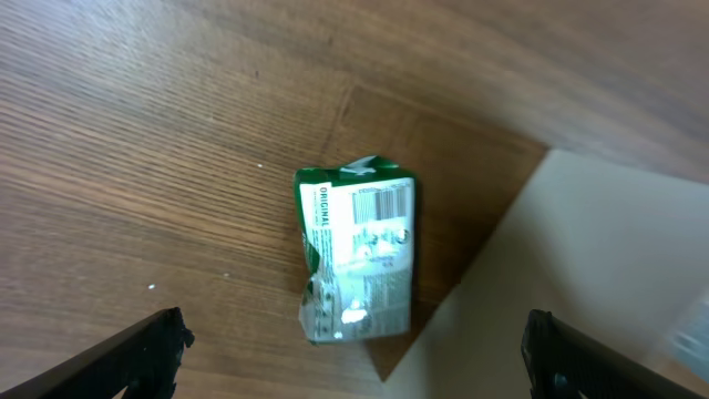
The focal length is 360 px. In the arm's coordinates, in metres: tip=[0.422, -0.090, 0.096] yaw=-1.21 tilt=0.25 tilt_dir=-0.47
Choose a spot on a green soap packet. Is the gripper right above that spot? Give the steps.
Green soap packet: pixel (357, 264)
Spot straight below the gripper: (323, 231)
Offset right in the picture ≈ 0.016 m
Offset up in the picture ≈ -0.018 m
Picture right, in the arm's axes = (cos(yaw), sin(yaw)) = (cos(-1.21), sin(-1.21)) = (0.353, -0.936)
Picture up, in the arm's axes = (-sin(yaw), cos(yaw)) = (0.936, 0.353)
Move = offset right · picture right + offset up · picture up = 0.016 · (0.353, -0.936) + (-0.018) · (0.936, 0.353) = (-0.011, -0.021) m
Target = tip + move = (0.422, -0.090) + (-0.011, -0.021) = (0.411, -0.111) m
Length of the move = √((-0.011)² + (-0.021)²) = 0.024 m
Lined up (within 0.02 m)? 0.024 ≥ 0.02, so no
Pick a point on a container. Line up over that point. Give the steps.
Container: pixel (604, 255)
Spot straight below the gripper: (323, 231)
Offset right in the picture ≈ 0.115 m
Offset up in the picture ≈ -0.004 m
Picture right, in the arm's axes = (cos(yaw), sin(yaw)) = (cos(-1.21), sin(-1.21)) = (0.353, -0.936)
Picture up, in the arm's axes = (-sin(yaw), cos(yaw)) = (0.936, 0.353)
Move = offset right · picture right + offset up · picture up = 0.115 · (0.353, -0.936) + (-0.004) · (0.936, 0.353) = (0.037, -0.109) m
Target = tip + move = (0.422, -0.090) + (0.037, -0.109) = (0.459, -0.199) m
Length of the move = √(0.037² + (-0.109)²) = 0.115 m
Lined up before moving (within 0.02 m)? 0.115 ≥ 0.02, so no
